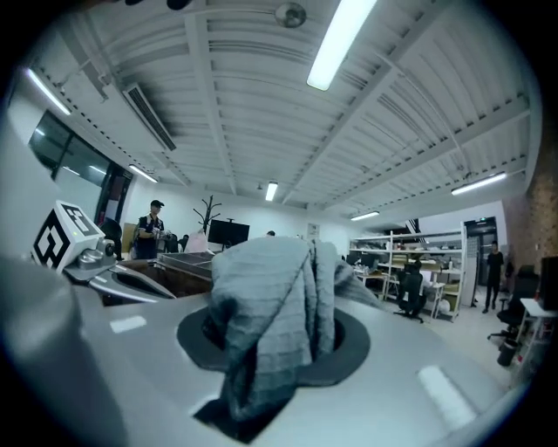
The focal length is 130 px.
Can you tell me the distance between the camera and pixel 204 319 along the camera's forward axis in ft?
0.19

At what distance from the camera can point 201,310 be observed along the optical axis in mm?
60

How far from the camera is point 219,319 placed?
6.0 centimetres

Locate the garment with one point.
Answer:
[270,287]
